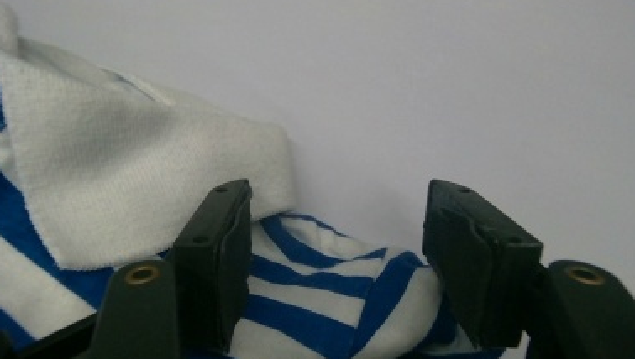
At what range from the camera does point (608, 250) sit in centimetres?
14.0

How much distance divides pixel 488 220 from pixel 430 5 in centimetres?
17.4

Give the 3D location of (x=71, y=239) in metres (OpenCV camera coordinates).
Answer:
(-0.065, 0.016, 0.093)

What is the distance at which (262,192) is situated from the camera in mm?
112

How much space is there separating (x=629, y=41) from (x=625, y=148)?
0.294 ft

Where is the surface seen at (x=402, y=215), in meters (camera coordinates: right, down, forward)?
(0.031, 0.013, 0.135)

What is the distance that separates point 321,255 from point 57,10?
17.4 centimetres

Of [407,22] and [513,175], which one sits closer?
[513,175]

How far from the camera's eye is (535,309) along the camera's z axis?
0.216 ft

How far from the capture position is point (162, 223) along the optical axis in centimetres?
9.9

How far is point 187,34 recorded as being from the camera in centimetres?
16.9

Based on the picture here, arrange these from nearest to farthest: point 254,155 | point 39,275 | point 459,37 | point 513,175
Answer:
point 39,275
point 254,155
point 513,175
point 459,37

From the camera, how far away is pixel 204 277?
0.223 feet

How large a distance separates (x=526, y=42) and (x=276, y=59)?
0.456 feet

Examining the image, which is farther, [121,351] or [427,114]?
[427,114]

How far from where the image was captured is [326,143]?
0.15 m

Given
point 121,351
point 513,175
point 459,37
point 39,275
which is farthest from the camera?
point 459,37

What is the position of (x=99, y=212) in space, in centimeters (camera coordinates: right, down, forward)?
(-5.9, 0.9, 9.7)

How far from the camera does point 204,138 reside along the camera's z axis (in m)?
0.12

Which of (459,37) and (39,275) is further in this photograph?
(459,37)

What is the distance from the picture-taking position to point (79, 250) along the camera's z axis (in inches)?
3.64

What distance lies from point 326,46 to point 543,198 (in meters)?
0.12

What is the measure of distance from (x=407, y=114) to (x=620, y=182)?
9.5cm
